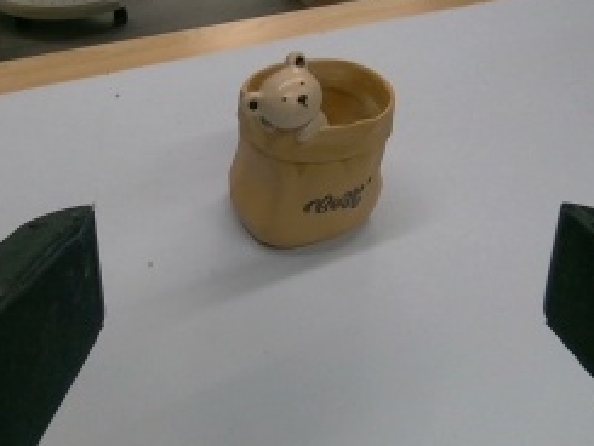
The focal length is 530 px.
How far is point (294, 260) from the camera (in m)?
0.28
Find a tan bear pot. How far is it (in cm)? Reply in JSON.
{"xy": [311, 156], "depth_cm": 24.6}
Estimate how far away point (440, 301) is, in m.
0.26
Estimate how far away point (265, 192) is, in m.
0.27
